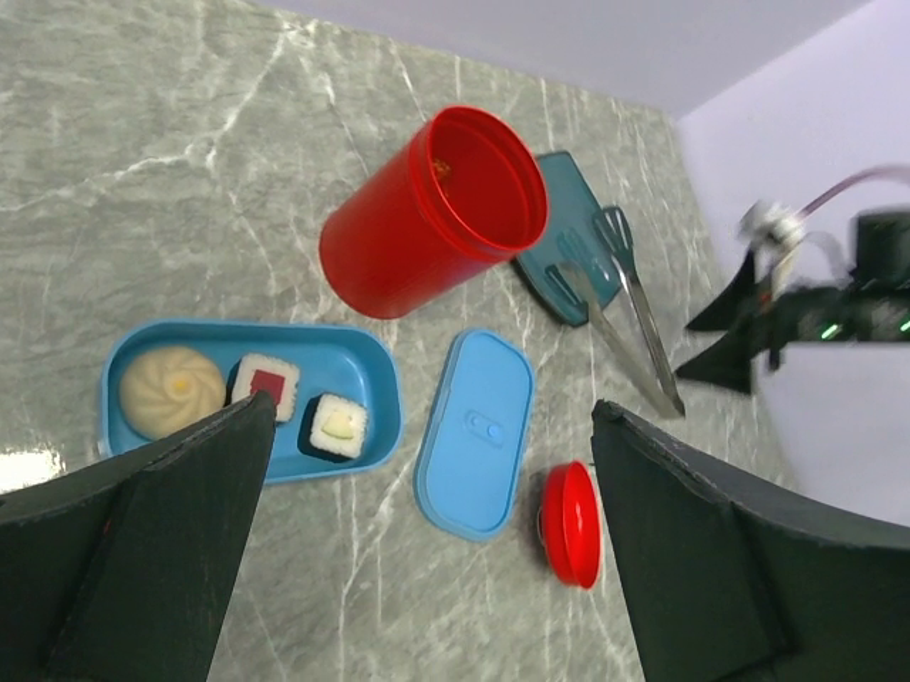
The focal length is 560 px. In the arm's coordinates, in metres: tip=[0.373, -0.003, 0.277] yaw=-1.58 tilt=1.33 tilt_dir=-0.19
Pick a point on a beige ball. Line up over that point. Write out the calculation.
Beige ball: at (172, 387)
Where the gripper would land: (196, 497)
Error right in the image ≈ -0.033 m
Error up in the image ≈ 0.056 m
Image right, in the arm's axes = (cos(yaw), sin(yaw)) = (cos(-1.58), sin(-1.58)) = (-0.009, -1.000)
Image up, in the arm's axes = (-sin(yaw), cos(yaw)) = (1.000, -0.009)
Move = error right × image right + error up × image up = -0.033 × (-0.009, -1.000) + 0.056 × (1.000, -0.009) = (0.056, 0.032) m
New position = tip + move = (0.373, -0.003) + (0.056, 0.032) = (0.429, 0.029) m
Distance to move = √(0.056² + 0.032²) = 0.064 m
Lined up already (within 0.02 m)? 0.064 ≥ 0.02, so no
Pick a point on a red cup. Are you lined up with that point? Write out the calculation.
Red cup: at (413, 259)
Where the gripper would land: (196, 497)
Error right in the image ≈ 0.090 m
Error up in the image ≈ 0.157 m
Image right, in the arm's axes = (cos(yaw), sin(yaw)) = (cos(-1.58), sin(-1.58)) = (-0.009, -1.000)
Image up, in the arm's axes = (-sin(yaw), cos(yaw)) = (1.000, -0.009)
Move = error right × image right + error up × image up = 0.090 × (-0.009, -1.000) + 0.157 × (1.000, -0.009) = (0.156, -0.091) m
New position = tip + move = (0.373, -0.003) + (0.156, -0.091) = (0.529, -0.094) m
Distance to move = √(0.156² + (-0.091)²) = 0.181 m
Lined up (within 0.02 m)? 0.181 ≥ 0.02, so no
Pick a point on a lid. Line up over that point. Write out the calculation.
Lid: at (469, 461)
Where the gripper would land: (196, 497)
Error right in the image ≈ 0.214 m
Error up in the image ≈ 0.048 m
Image right, in the arm's axes = (cos(yaw), sin(yaw)) = (cos(-1.58), sin(-1.58)) = (-0.009, -1.000)
Image up, in the arm's axes = (-sin(yaw), cos(yaw)) = (1.000, -0.009)
Move = error right × image right + error up × image up = 0.214 × (-0.009, -1.000) + 0.048 × (1.000, -0.009) = (0.046, -0.214) m
New position = tip + move = (0.373, -0.003) + (0.046, -0.214) = (0.419, -0.217) m
Distance to move = √(0.046² + (-0.214)²) = 0.219 m
Lined up already (within 0.02 m)? 0.219 ≥ 0.02, so no
